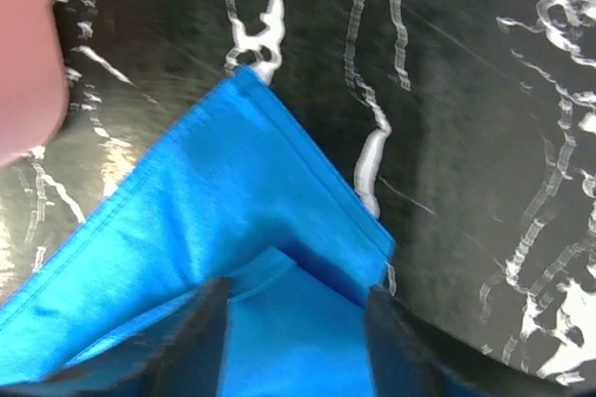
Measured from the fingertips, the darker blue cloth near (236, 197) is 4.0 cm away.
